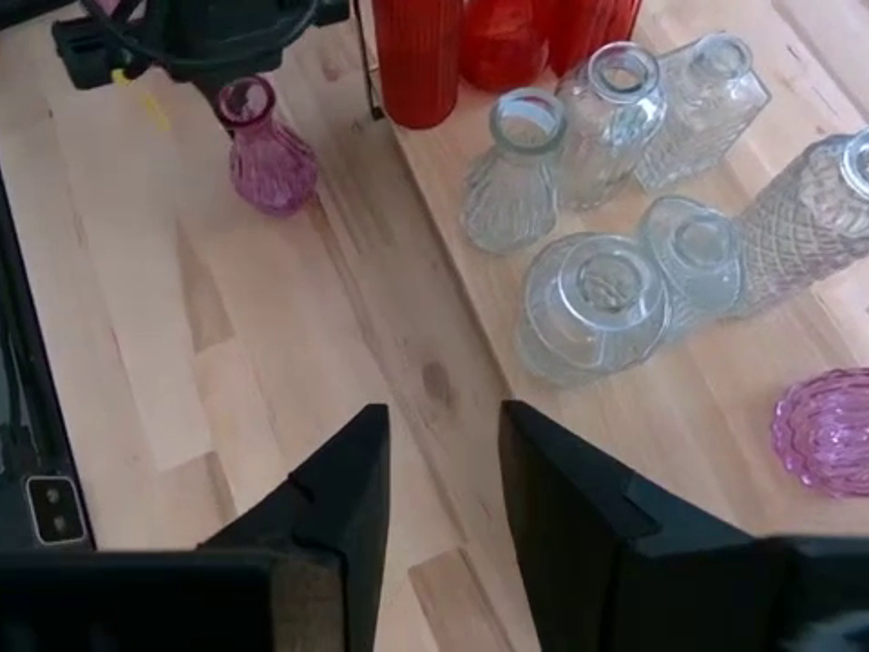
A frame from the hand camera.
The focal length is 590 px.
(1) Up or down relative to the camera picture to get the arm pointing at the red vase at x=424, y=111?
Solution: Up.
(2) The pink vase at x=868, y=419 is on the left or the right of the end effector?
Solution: Right.
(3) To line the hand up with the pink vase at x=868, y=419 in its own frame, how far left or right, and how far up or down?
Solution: 0.223 meters right; 0.087 meters down.
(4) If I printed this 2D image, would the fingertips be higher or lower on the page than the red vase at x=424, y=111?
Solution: Lower.
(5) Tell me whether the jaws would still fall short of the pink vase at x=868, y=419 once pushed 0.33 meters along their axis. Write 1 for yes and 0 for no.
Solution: 0
